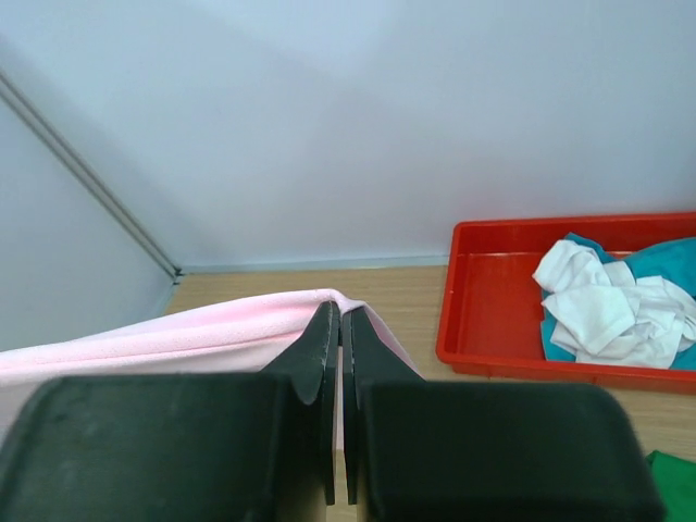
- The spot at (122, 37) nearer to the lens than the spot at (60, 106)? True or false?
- true
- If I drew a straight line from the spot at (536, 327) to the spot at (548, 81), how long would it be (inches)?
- about 14.8 inches
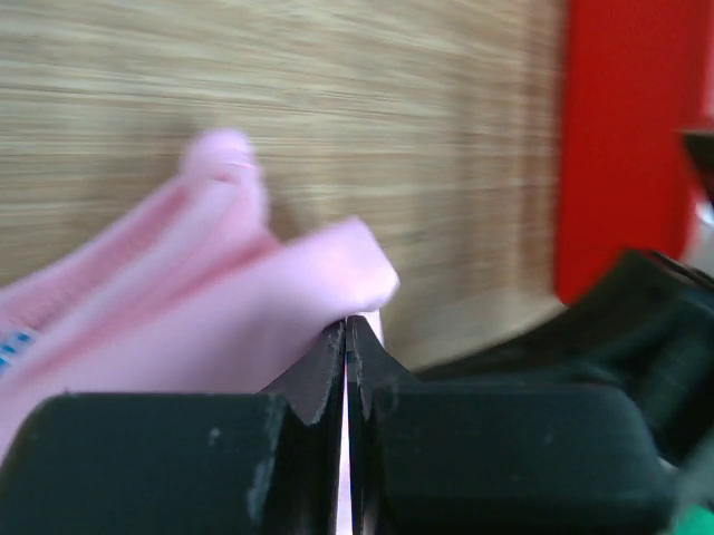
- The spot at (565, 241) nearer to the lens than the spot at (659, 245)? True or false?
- false
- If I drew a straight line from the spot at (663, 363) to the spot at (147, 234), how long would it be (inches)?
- about 6.3 inches
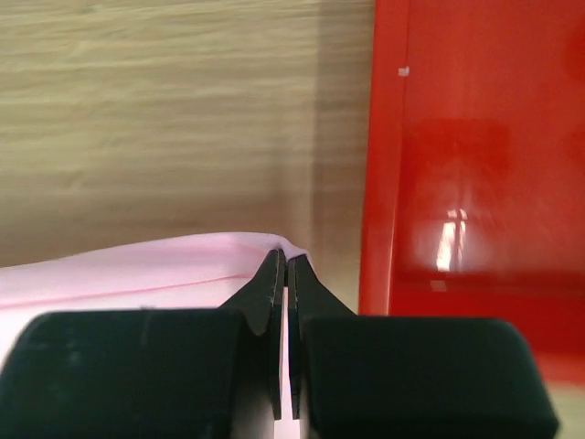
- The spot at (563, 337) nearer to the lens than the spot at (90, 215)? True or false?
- true
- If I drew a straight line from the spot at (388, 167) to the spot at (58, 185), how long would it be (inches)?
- about 8.7 inches
